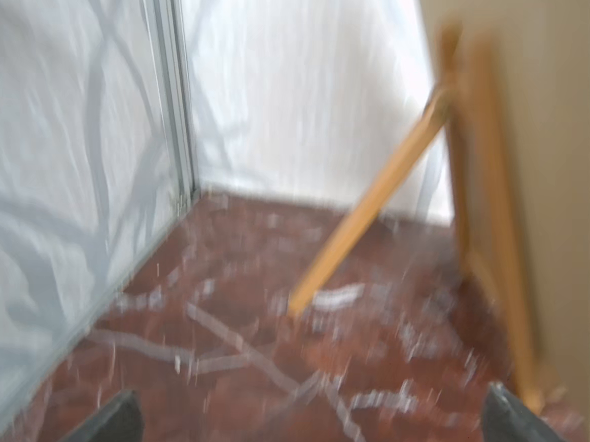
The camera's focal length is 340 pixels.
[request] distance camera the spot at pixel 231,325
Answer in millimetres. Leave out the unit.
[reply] 333
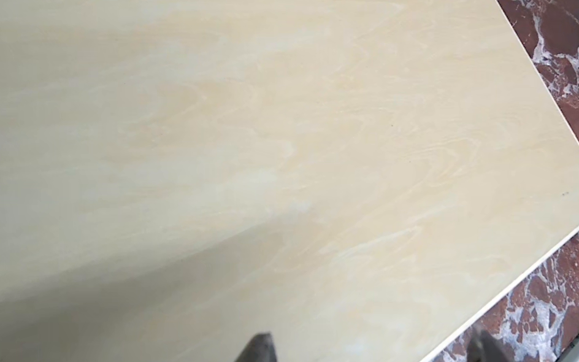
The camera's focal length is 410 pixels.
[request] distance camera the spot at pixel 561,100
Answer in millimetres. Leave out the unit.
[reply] 326
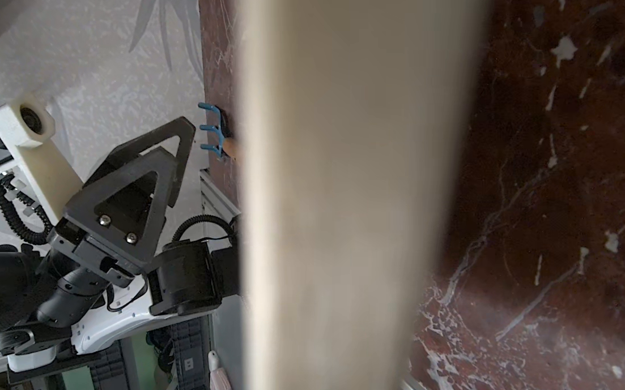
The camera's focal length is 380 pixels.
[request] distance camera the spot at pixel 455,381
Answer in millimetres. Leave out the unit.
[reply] 254
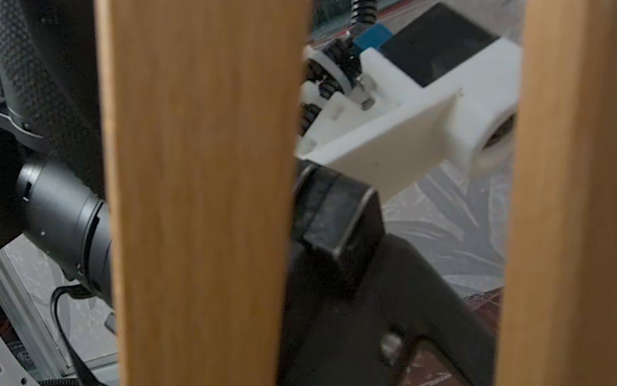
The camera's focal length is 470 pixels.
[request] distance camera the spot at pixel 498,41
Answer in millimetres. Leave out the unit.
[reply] 159
